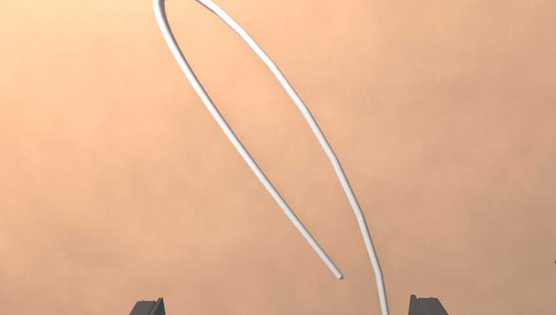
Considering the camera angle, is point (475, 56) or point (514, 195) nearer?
point (475, 56)

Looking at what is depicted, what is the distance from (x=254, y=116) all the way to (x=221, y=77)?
3.4 centimetres

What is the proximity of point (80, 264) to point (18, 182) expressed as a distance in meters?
0.083

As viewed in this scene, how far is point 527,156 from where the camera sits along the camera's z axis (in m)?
0.208

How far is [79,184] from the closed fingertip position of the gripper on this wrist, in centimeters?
20.3

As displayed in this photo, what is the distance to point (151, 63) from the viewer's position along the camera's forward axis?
0.652 feet

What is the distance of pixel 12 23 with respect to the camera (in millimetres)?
194

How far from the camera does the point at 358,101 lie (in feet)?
0.659

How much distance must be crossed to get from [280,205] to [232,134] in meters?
0.064

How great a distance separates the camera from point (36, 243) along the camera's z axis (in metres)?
0.248

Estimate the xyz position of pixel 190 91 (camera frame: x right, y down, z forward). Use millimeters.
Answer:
(-60, -45, 203)

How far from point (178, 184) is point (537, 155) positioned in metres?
0.260

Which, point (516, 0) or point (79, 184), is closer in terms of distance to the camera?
point (516, 0)

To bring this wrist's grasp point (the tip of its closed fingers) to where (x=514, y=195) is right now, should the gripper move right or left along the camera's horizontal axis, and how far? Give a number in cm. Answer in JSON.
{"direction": "right", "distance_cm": 17.1}

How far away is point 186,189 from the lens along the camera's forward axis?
0.227 meters

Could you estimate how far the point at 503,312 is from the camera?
0.822 ft

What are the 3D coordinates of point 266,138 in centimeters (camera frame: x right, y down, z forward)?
(-0.8, -1.4, 21.2)

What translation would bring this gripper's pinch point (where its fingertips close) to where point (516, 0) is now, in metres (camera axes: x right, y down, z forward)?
(0.141, -0.149, 0.073)

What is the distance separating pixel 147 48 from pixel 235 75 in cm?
6.1

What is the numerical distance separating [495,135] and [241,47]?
18.4 cm

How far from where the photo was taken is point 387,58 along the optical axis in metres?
0.192

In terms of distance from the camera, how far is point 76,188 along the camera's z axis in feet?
0.755

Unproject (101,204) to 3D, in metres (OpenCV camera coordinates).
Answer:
(-0.140, 0.037, 0.234)
